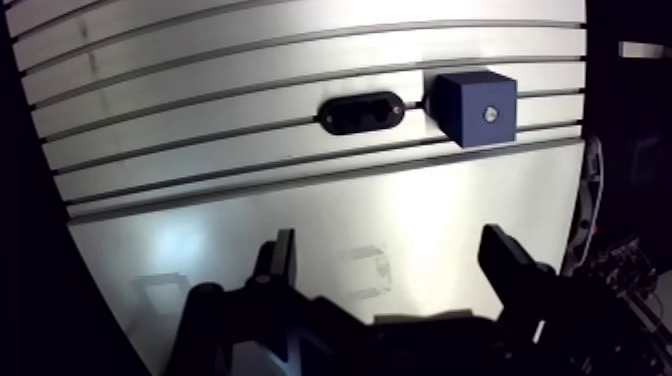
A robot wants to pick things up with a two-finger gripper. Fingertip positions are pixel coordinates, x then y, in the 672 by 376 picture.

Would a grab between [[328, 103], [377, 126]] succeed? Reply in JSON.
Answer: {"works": false, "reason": "too_narrow"}

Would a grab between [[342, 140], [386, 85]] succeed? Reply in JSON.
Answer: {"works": false, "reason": "slips"}

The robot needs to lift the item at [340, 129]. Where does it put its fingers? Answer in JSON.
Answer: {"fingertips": [[359, 87], [365, 138]]}

